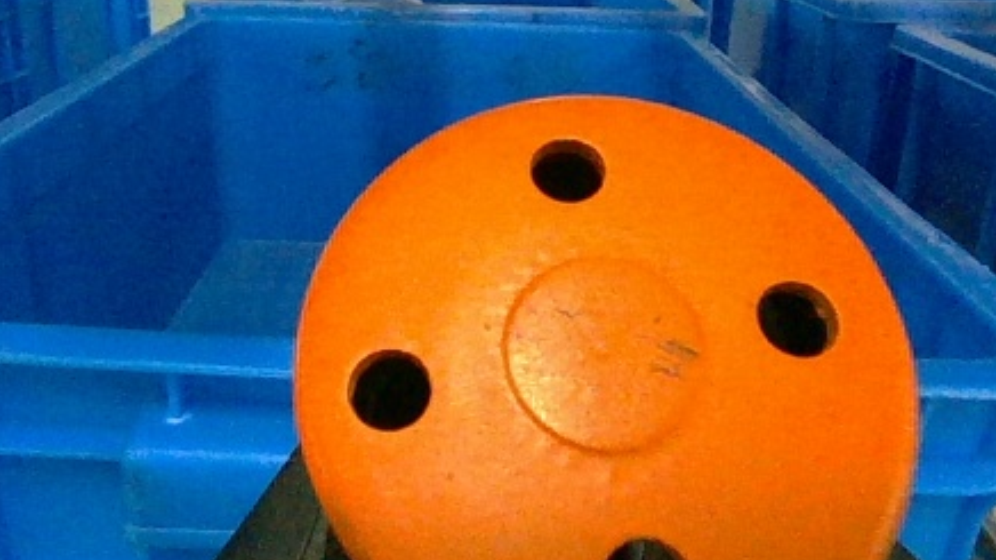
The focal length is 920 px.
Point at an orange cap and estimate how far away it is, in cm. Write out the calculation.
Position in the image: (604, 398)
Edges: (298, 403), (914, 403)
Size in pixels = 914 - 298 = 616 px
Physical size ~ 4.4 cm
Depth = focal length * physical size / size in pixels = 920 * 4.4 / 616 = 6.6 cm
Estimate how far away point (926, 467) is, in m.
0.212
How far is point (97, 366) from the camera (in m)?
0.189
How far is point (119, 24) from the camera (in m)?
0.940
